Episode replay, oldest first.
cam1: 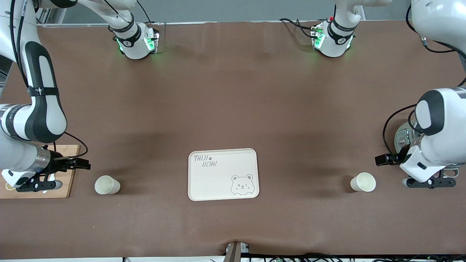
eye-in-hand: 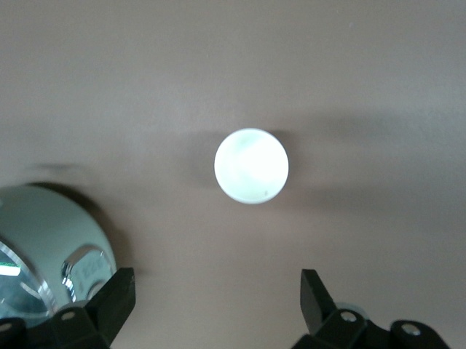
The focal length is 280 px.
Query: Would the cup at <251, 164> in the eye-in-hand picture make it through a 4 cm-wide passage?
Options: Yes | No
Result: No
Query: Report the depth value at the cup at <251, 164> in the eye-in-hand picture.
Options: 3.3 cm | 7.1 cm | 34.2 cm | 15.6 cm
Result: 34.2 cm
